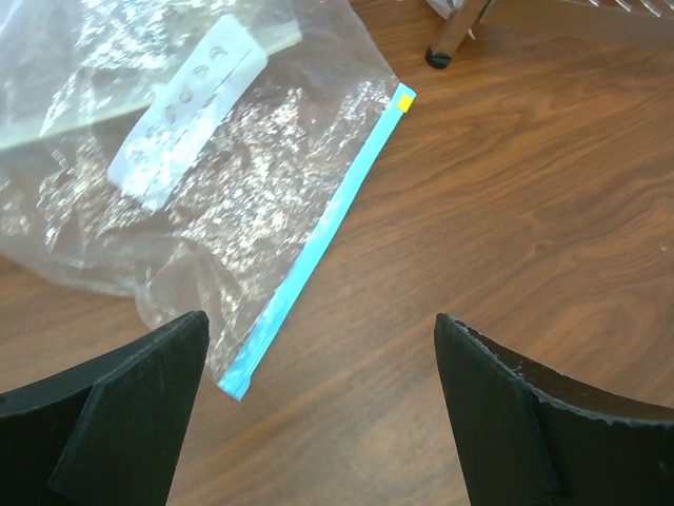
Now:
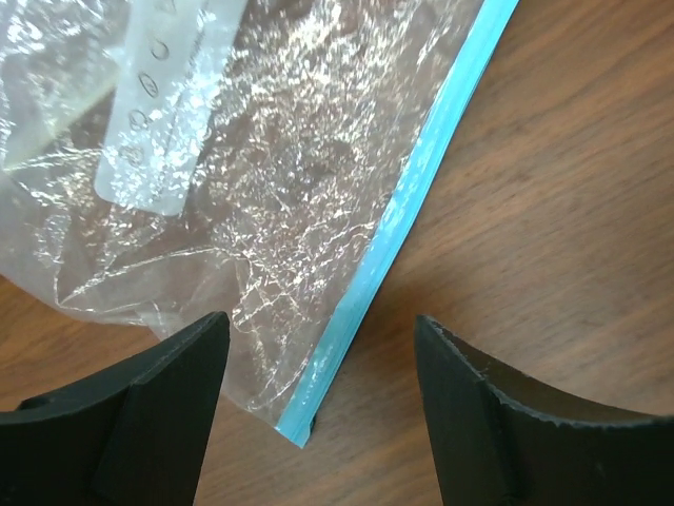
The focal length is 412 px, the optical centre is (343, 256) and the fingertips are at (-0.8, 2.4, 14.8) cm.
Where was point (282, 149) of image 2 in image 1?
[248, 180]
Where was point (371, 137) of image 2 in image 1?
[305, 185]
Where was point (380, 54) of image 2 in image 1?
[317, 139]
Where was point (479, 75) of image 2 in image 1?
[371, 163]
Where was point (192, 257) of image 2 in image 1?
[168, 241]
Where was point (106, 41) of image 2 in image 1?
[156, 79]
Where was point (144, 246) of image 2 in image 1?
[133, 224]
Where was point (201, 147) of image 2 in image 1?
[192, 166]
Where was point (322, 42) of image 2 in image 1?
[286, 123]
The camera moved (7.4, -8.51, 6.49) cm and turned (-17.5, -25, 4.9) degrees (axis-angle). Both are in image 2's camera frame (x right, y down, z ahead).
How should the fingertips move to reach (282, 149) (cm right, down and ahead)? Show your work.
Match in image 1: (248, 180)
Lens distortion: small
Without the rotation = (248, 180) rotated by (17.5, 25, -4.9) degrees = (419, 38)
Disparity in x = 419 − 282 = 137 px
Pixels from centre = 419 − 343 = 76 px
Depth = (focal length × move right − pixels from centre × move ahead) ÷ disparity = (412 × 7.4 − 76 × 6.49) ÷ 137 = (3048.8 − 493.24) ÷ 137 = 2555.56 ÷ 137 = 18.7 cm
Right of the camera = (x − centre x) × depth ÷ focal length = (282 − 343) × 18.7 ÷ 412 = -2.8 cm
Down from the camera = (y − centre y) × depth ÷ focal length = (149 − 256) × 18.7 ÷ 412 = -4.9 cm
Offset = (right, down, depth) − fingertips = (-2.8, -4.9, 18.7) − (-0.8, 2.4, 14.8) = (-2.0, -7.3, 3.9) cm
If I closed now, would that point be between the fingertips? no
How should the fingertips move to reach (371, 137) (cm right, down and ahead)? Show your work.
Match in image 1: (305, 185)
Lens distortion: small
Without the rotation = (305, 185) rotated by (17.5, 25, -4.9) degrees = (485, 29)
Disparity in x = 485 − 371 = 114 px
Pixels from centre = 485 − 343 = 142 px
Depth = (focal length × move right − pixels from centre × move ahead) ÷ disparity = (412 × 7.4 − 142 × 6.49) ÷ 114 = (3048.8 − 921.58) ÷ 114 = 2127.22 ÷ 114 = 18.7 cm
Right of the camera = (x − centre x) × depth ÷ focal length = (371 − 343) × 18.7 ÷ 412 = 1.3 cm
Down from the camera = (y − centre y) × depth ÷ focal length = (137 − 256) × 18.7 ÷ 412 = -5.4 cm
Offset = (right, down, depth) − fingertips = (1.3, -5.4, 18.7) − (-0.8, 2.4, 14.8) = (2.1, -7.8, 3.9) cm
If I closed now, would that point be between the fingertips? no
